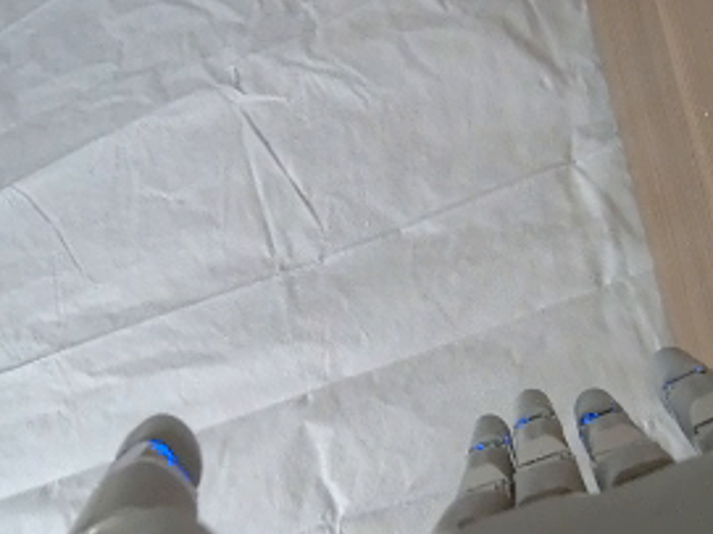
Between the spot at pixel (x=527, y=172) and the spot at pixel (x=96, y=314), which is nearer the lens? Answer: The spot at pixel (x=527, y=172).
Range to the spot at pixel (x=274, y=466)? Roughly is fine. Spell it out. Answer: Five hundred twenty-nine millimetres.
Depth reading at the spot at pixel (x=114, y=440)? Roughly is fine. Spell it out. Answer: Five hundred ninety millimetres.
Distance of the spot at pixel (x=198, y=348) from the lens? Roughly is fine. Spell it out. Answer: Five hundred eighty-eight millimetres.
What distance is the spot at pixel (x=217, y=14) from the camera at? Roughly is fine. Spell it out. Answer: Six hundred sixty-seven millimetres.
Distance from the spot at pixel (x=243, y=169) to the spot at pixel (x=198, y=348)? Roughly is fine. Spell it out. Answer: One hundred seventy-two millimetres.
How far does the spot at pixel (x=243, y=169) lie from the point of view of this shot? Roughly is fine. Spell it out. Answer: Six hundred eighteen millimetres.
